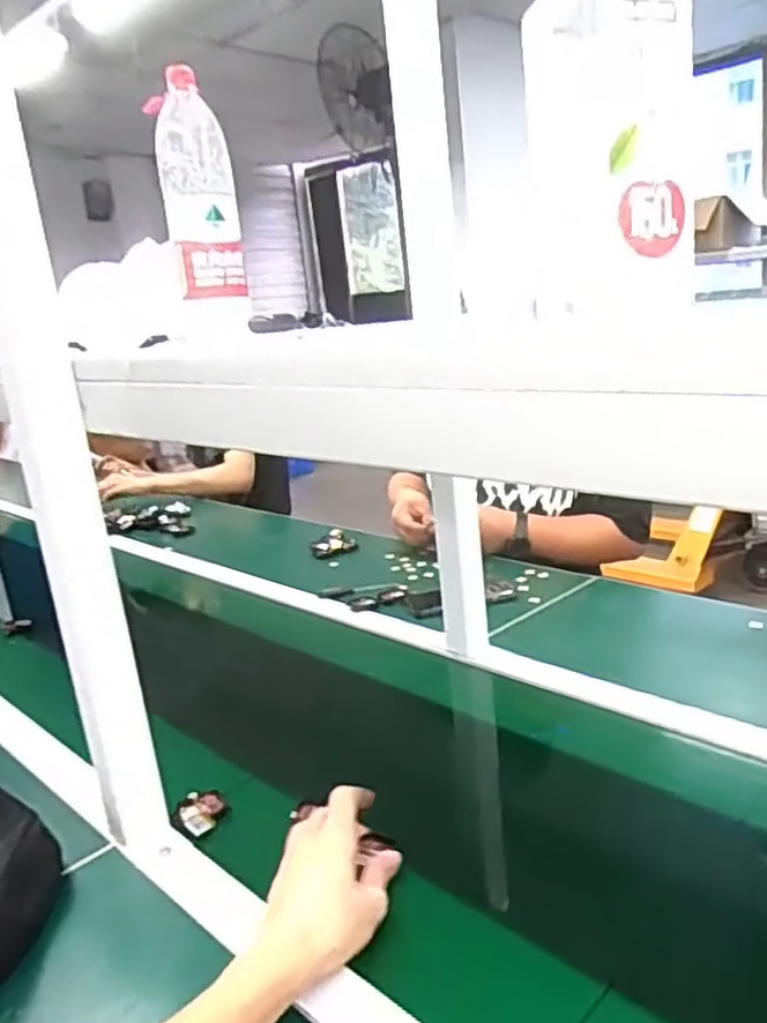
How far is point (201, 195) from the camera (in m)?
0.932
